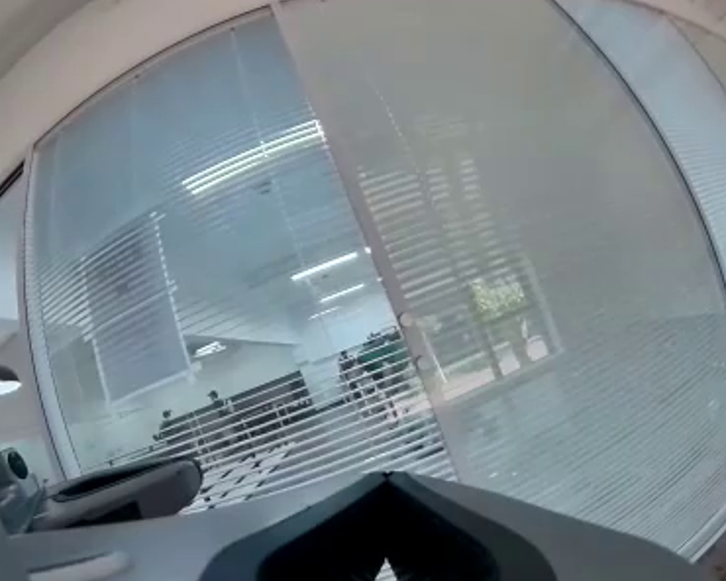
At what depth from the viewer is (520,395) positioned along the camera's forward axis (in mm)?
482

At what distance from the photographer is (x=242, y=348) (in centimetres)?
54.5

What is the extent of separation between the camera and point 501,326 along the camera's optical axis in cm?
51.0

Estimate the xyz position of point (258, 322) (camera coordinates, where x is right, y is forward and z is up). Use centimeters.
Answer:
(-19.9, 54.9, -5.8)

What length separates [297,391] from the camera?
518 millimetres

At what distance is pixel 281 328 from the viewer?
21.34 inches

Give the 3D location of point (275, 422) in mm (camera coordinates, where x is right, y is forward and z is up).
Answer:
(-168, 511, -242)

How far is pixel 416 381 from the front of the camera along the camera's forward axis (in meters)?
0.505

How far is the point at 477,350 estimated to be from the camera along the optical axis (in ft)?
1.660

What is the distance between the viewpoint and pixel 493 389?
0.490m

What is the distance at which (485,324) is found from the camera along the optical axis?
1.683 feet
